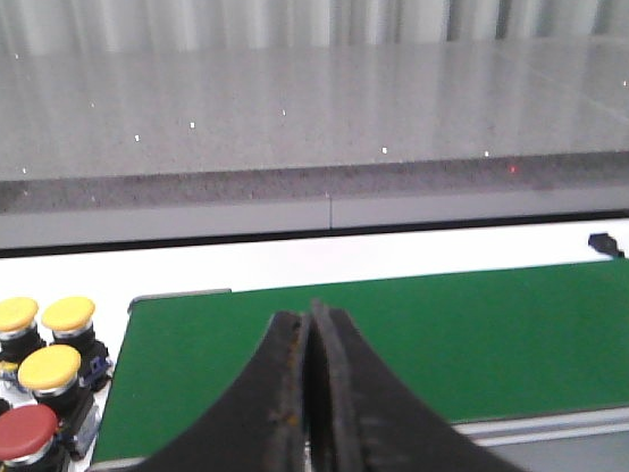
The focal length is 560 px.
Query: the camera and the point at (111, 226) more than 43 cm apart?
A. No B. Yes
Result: B
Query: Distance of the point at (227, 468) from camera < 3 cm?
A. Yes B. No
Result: B
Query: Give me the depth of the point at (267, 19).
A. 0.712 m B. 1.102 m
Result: B
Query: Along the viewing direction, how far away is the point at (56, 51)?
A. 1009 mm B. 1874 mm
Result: A
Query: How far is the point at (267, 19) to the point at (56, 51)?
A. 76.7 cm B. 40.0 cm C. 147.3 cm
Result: B
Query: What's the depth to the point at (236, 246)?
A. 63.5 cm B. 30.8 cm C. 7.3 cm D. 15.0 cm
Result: A
